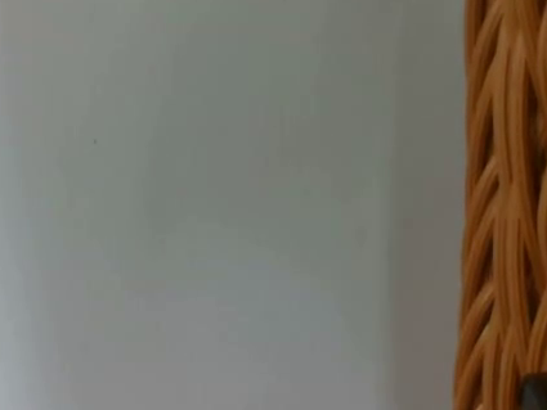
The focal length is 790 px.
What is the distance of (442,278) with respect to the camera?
289 mm

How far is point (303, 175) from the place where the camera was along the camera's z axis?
263mm

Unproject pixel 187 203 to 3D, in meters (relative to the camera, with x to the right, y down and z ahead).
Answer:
(-0.027, 0.000, 0.248)

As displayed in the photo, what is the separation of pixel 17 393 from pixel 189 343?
5.3 centimetres

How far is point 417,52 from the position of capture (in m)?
0.272

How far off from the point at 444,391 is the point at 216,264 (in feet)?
0.351

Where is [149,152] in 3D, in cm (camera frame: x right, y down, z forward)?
(-3.7, -1.6, 23.9)

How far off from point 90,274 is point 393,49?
124 millimetres

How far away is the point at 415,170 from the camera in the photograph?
0.278 m

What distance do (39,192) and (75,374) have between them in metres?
0.056

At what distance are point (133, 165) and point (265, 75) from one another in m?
0.052

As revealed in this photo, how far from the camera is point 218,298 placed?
0.843ft

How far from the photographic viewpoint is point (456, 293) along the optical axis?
29.2 cm

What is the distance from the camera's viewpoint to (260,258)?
0.856ft

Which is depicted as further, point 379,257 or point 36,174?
point 379,257

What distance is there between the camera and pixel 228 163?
252mm

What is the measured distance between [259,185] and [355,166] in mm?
35

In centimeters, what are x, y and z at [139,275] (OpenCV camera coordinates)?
(-4.1, 2.2, 24.1)

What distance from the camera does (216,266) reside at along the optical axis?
0.255 meters
